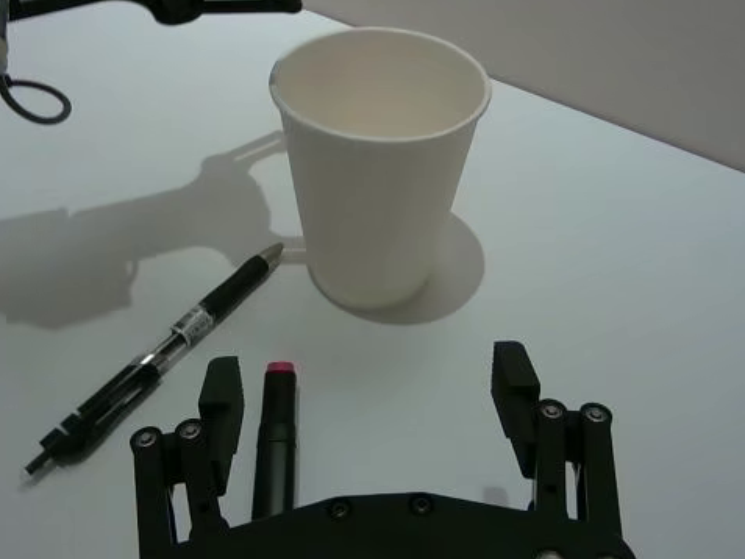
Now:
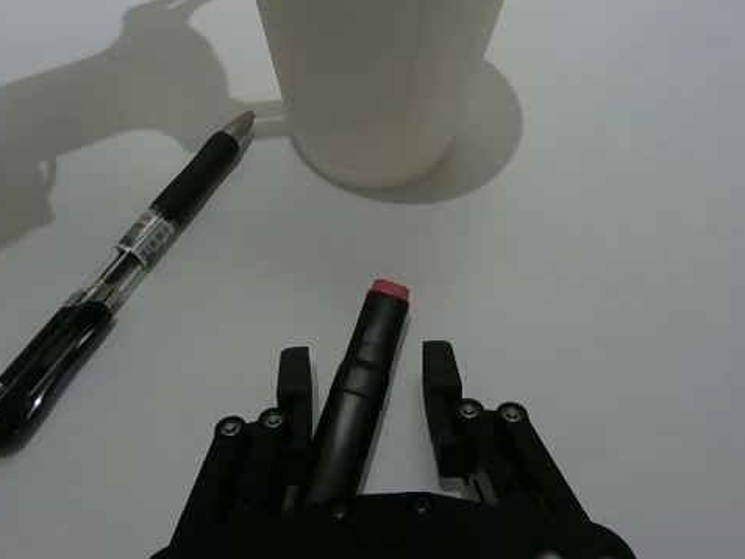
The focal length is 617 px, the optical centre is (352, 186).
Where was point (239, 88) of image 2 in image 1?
[277, 224]
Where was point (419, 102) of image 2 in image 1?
[393, 249]
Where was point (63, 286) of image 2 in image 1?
[129, 352]
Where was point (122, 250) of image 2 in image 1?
[175, 331]
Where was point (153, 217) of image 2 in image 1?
[200, 311]
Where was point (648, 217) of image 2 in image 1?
[571, 356]
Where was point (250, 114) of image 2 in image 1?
[280, 245]
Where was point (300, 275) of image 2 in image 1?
[299, 366]
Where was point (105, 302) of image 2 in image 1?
[157, 366]
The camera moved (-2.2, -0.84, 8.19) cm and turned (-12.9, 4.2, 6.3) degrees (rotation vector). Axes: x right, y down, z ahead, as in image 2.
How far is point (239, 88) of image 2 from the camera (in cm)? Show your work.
In image 1: (277, 224)
Lens distortion: small
Without the rotation = (277, 224) rotated by (12.9, -4.2, -6.3) degrees = (226, 95)
Parallax in x = 226 - 239 = -13 px
Pixels from centre = 226 - 352 = -126 px
Depth = (focal length * move right - pixels from centre * move ahead) / parallax = (617 * (-2.2) - (-126) * 8.19) / (-13) = (-1357.4 - (-1031.94)) / (-13) = -325.46 / (-13) = 25.0 cm
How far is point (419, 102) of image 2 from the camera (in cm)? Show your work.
In image 1: (393, 249)
Lens distortion: small
Without the rotation = (393, 249) rotated by (12.9, -4.2, -6.3) degrees = (347, 107)
Parallax in x = 347 - 419 = -72 px
Pixels from centre = 347 - 352 = -5 px
Depth = (focal length * move right - pixels from centre * move ahead) / parallax = (617 * (-2.2) - (-5) * 8.19) / (-72) = (-1357.4 - (-40.95)) / (-72) = -1316.45 / (-72) = 18.3 cm
